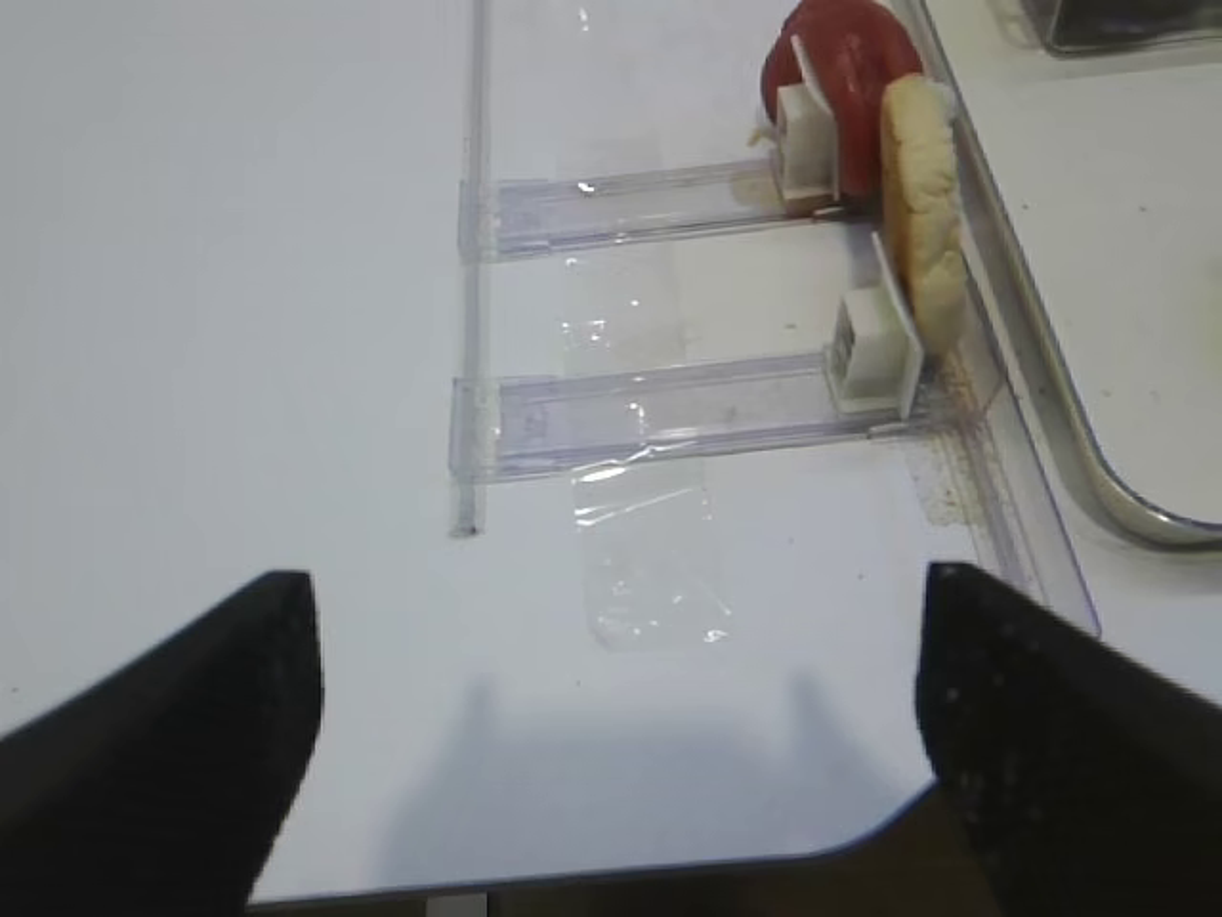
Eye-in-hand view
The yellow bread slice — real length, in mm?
86mm
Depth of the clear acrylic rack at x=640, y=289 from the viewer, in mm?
357mm
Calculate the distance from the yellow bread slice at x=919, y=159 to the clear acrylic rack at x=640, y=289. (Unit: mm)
121mm
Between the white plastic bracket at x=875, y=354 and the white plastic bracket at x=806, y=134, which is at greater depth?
the white plastic bracket at x=806, y=134
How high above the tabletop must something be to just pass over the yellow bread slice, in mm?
84mm
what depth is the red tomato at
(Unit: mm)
330mm
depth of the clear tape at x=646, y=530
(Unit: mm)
301mm
